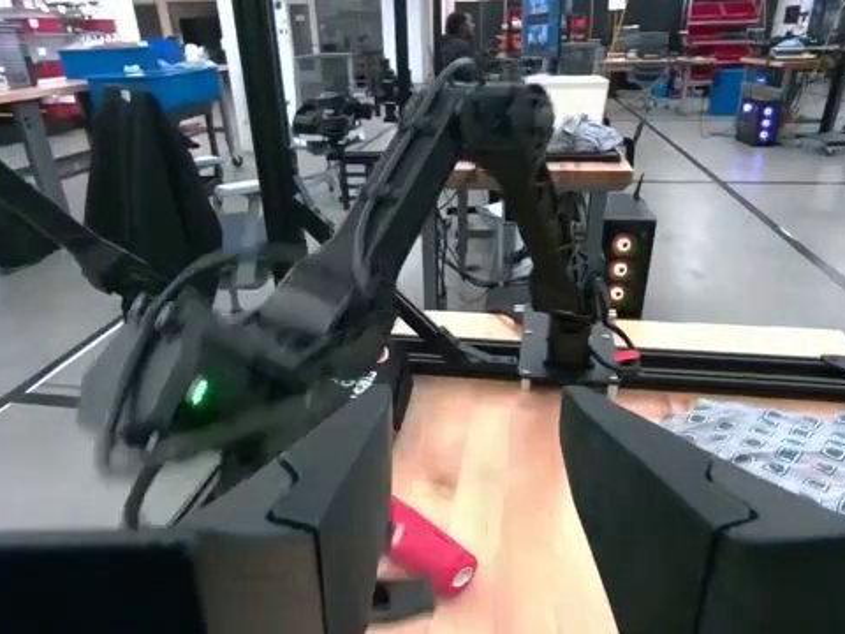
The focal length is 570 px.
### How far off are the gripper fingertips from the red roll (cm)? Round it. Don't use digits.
Thirty-nine centimetres

